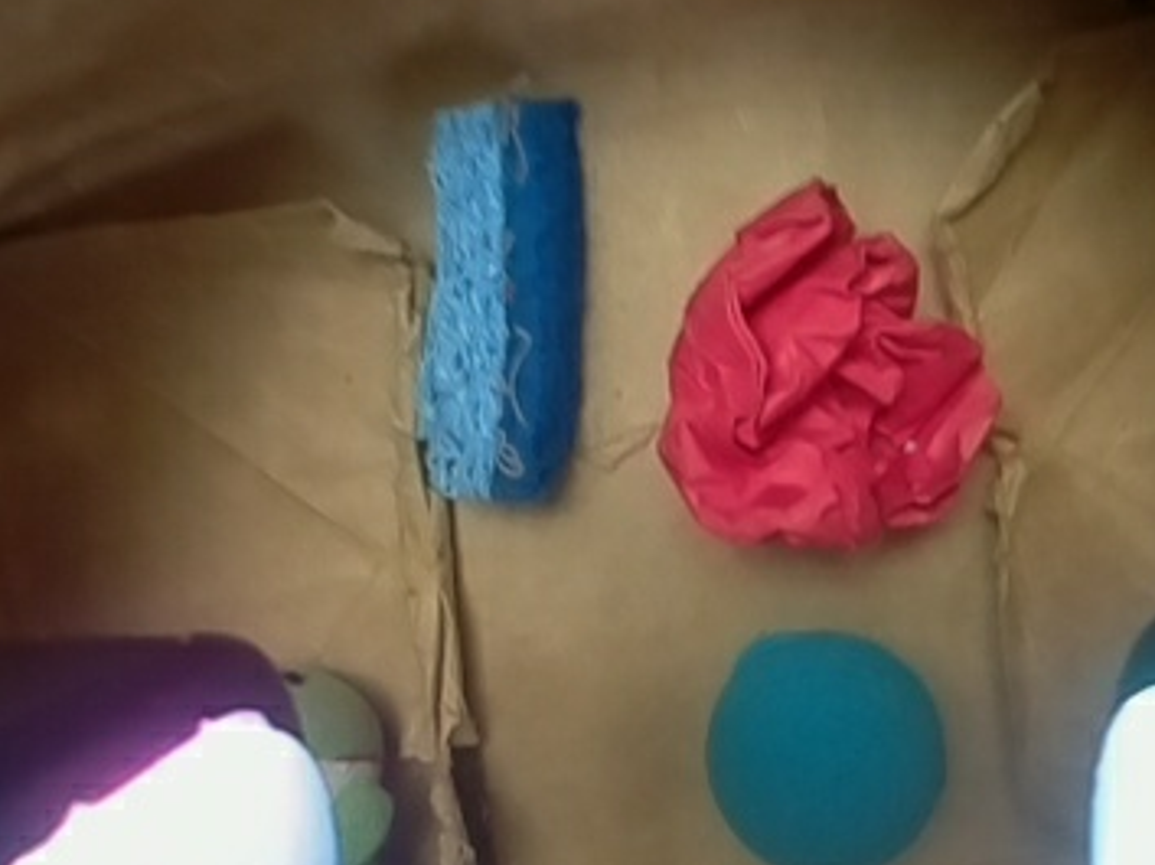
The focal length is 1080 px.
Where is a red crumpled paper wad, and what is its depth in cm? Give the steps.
Location: (830, 377)
Edges: (713, 535), (918, 277)
Apparent span = √((918 - 713)² + (535 - 277)²) = 330 px
Physical span ≈ 5.2 cm
Depth = focal length × physical span / apparent span = 1080 × 5.2 / 330 = 17.0 cm
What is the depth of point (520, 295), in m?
0.181
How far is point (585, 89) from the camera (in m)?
0.205
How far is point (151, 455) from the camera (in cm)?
20.7
